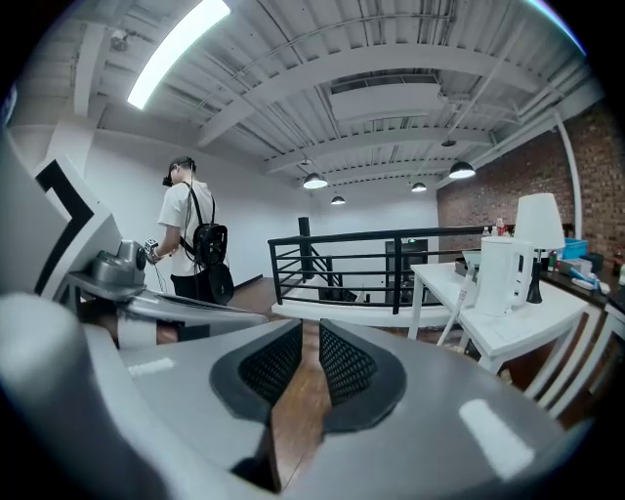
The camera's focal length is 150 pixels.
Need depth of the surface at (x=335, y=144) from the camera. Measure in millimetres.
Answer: 2829 mm
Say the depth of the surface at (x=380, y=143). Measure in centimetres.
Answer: 248.5 cm
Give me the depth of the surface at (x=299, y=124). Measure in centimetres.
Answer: 226.7 cm
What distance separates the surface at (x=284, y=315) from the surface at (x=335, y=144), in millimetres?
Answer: 3441 mm
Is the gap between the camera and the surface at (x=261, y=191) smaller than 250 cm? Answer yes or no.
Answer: no
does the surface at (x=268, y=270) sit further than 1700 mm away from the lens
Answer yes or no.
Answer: yes
